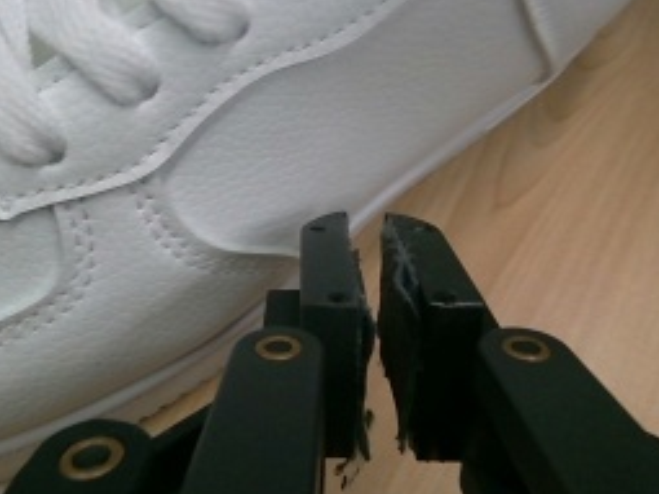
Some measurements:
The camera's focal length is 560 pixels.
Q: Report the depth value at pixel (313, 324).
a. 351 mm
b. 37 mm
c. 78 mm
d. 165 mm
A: c
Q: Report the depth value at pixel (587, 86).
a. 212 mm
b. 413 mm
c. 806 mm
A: a
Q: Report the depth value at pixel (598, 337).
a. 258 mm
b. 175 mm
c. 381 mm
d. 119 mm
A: b
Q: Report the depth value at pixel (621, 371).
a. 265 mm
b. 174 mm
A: b
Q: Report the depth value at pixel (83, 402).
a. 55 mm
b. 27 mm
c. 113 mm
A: c
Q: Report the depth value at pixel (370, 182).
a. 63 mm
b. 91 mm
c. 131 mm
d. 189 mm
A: c
